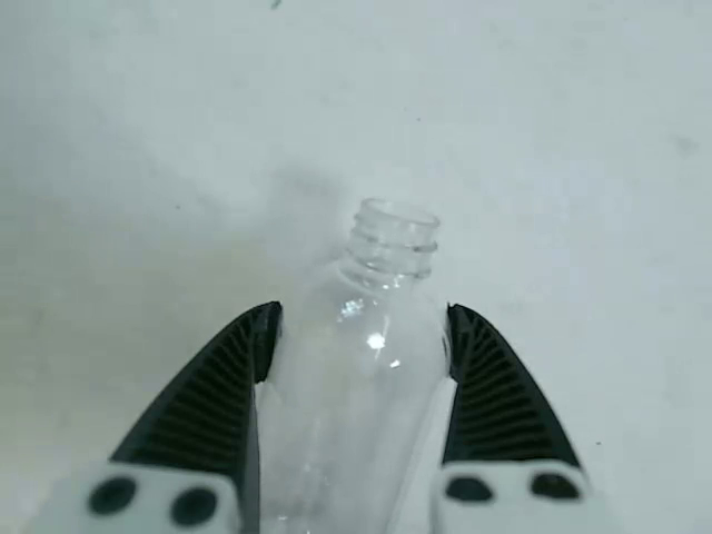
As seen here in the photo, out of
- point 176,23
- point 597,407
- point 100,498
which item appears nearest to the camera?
point 100,498

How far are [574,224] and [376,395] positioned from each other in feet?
0.257

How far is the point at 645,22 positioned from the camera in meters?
0.139

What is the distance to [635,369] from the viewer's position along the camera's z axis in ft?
0.539

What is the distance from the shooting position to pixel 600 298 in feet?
0.514

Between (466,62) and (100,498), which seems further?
(466,62)

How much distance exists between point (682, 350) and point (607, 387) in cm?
2.7

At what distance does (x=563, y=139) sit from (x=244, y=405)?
112 mm

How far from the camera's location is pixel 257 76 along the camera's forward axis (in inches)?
5.11

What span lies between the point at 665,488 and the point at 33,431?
207mm

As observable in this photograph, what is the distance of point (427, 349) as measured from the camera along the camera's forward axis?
0.150m

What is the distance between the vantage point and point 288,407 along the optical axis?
0.147m

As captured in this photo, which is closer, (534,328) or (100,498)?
(100,498)

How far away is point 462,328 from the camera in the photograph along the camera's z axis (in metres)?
0.122

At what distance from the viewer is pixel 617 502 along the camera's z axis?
17.6 cm

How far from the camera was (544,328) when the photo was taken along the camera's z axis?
0.157 m

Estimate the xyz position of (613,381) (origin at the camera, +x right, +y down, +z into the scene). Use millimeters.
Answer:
(81, 37, 164)

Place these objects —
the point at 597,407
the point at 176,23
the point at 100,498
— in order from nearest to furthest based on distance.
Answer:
1. the point at 100,498
2. the point at 176,23
3. the point at 597,407

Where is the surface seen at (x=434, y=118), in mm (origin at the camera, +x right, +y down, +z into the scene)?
(19, -41, 138)

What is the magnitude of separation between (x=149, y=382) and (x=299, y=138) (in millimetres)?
81

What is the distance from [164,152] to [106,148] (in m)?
0.014

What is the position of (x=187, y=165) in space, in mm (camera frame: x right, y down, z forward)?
(-47, -27, 133)
